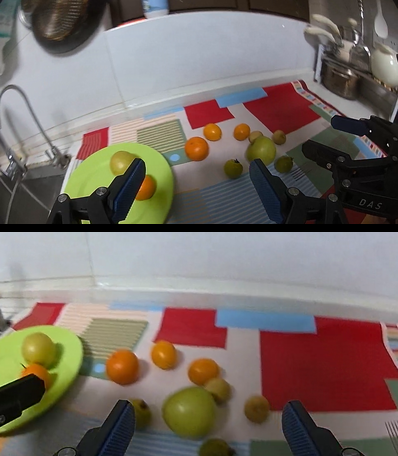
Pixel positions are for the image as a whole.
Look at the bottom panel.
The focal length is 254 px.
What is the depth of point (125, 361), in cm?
27.5
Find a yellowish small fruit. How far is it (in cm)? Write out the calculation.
Position in the image: (257, 407)
Edges: (243, 409), (270, 409)
Span in the image = 270 − 243 = 27 px
Physical span ≈ 2.6 cm
Distance = focal length × physical span / span in the image = 254 × 2.6 / 27 = 24.5 cm
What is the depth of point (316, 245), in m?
0.353
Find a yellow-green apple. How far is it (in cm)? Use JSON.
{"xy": [40, 348], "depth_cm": 27.3}
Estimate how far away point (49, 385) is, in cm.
25.2
